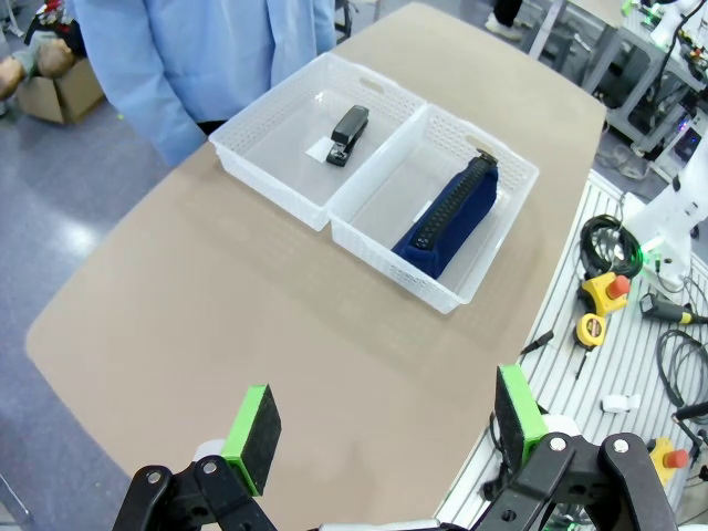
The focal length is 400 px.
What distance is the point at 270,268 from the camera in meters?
0.54

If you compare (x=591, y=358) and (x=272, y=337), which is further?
(x=591, y=358)

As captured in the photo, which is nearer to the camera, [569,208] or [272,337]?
[272,337]

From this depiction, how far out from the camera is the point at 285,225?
0.57 metres

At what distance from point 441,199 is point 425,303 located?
5.68 inches

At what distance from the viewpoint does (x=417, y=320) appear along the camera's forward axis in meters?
0.54

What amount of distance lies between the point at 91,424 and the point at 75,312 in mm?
162

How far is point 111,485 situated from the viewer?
1089 mm

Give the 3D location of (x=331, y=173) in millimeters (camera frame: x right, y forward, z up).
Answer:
(-39, 624, 158)

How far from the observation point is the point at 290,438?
450 millimetres

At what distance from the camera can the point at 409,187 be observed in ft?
2.06

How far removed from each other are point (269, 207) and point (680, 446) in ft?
3.18

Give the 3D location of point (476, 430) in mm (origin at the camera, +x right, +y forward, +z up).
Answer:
(156, 478, -205)

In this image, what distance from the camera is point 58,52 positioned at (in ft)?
4.44

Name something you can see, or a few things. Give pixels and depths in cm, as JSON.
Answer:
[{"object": "stapler", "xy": [350, 134], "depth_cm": 60.3}, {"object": "pouch", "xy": [451, 214], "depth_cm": 51.6}]

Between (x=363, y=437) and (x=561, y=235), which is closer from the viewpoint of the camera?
(x=363, y=437)

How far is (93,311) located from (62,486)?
117.0 centimetres

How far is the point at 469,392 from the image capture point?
19.69 inches
